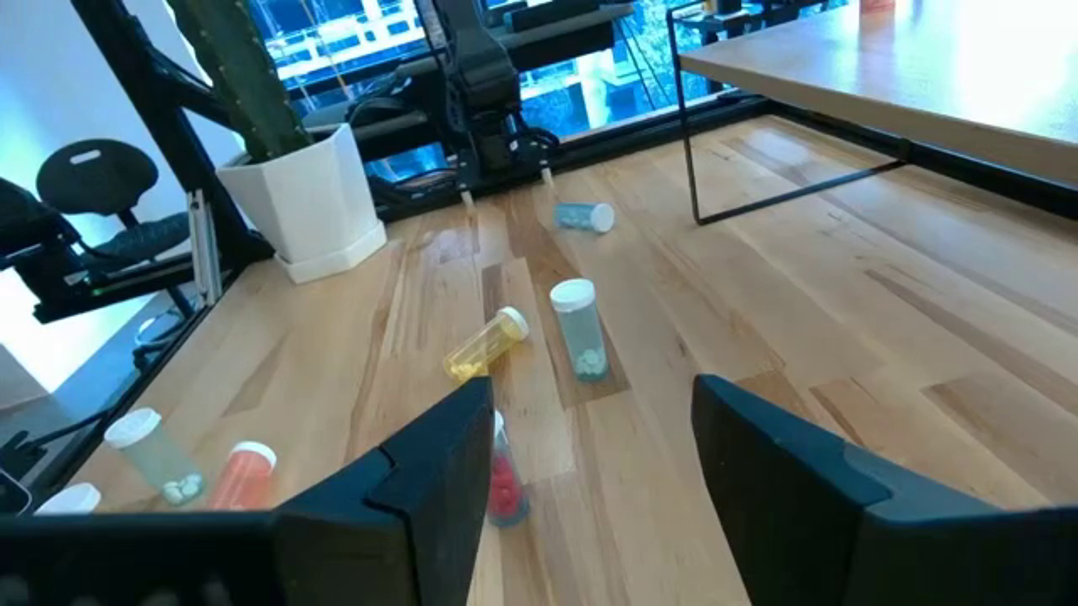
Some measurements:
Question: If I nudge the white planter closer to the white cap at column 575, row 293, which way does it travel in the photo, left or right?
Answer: right

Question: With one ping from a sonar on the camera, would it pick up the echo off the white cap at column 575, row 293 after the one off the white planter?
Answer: no

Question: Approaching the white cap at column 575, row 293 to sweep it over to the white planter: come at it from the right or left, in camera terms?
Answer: right

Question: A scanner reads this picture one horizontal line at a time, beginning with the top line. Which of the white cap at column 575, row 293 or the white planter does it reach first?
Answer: the white planter

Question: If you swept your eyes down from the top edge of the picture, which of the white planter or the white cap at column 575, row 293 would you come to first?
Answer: the white planter

